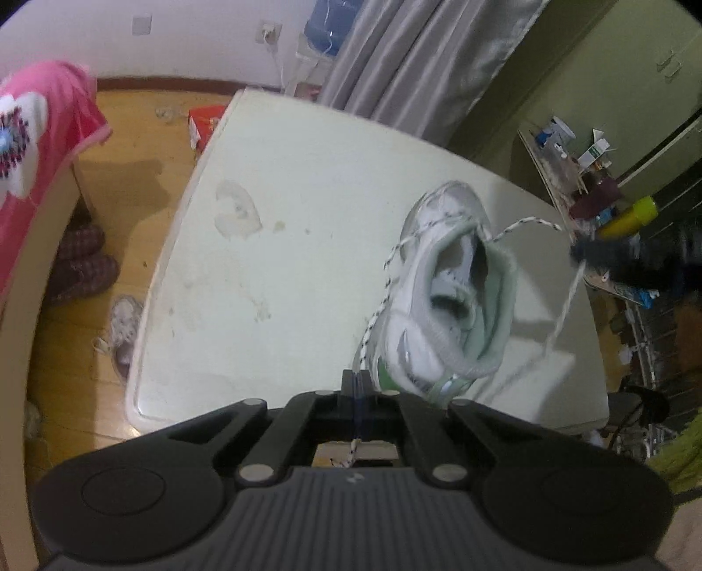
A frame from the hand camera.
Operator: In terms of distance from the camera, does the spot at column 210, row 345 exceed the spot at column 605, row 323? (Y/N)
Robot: N.
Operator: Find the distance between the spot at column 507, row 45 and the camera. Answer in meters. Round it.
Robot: 0.50 m from the camera.
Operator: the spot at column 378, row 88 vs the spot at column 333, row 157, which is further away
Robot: The spot at column 378, row 88, I'd say.
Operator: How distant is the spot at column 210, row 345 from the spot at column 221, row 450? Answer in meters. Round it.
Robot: It's about 0.17 m.
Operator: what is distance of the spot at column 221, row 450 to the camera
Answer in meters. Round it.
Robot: The depth is 0.07 m.
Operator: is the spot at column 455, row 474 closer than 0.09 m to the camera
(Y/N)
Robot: Y.
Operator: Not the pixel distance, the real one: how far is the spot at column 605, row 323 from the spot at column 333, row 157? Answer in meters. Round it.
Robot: It comes to 2.11 m.
